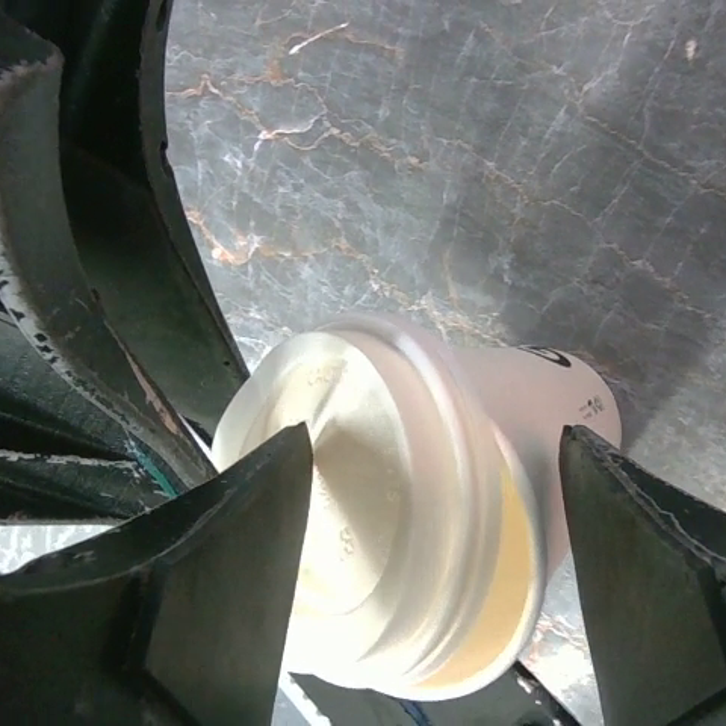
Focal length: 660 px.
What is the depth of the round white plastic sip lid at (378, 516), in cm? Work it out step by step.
Physical size ≈ 7.8 cm
Opposite edges: (315, 331), (433, 674)
Apparent size = √((433 - 315)² + (674 - 331)²) = 363 px
Depth = focal length × physical size / apparent size = 660 × 7.8 / 363 = 14.2 cm
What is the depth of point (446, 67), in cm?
25.0
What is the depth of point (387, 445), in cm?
13.6
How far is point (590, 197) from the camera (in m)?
0.23
